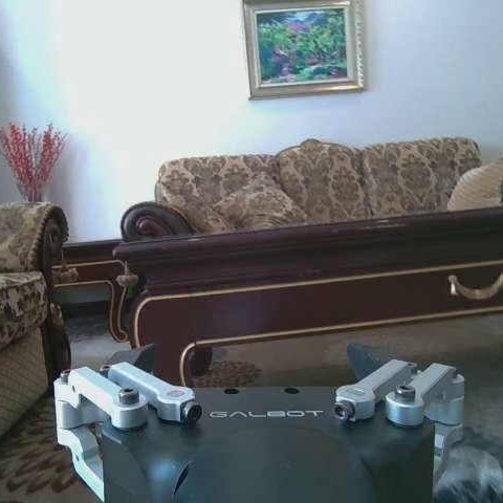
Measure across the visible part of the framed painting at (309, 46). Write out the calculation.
True size ≈ 80.5 cm
Opposite edges: (247, 49), (364, 45)
Apparent size = sqrt((364 - 247)^2 + (49 - 45)^2) = 117 px
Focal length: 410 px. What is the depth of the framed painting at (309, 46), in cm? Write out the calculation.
Depth = focal length * true size / apparent size = 410 * 80.5 / 117 = 282.1 cm
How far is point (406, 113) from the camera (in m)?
2.877
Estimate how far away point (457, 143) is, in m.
2.604
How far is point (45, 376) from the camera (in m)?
1.341
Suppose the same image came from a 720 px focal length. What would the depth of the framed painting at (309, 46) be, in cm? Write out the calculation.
Depth = focal length * true size / apparent size = 720 * 80.5 / 117 = 495.4 cm
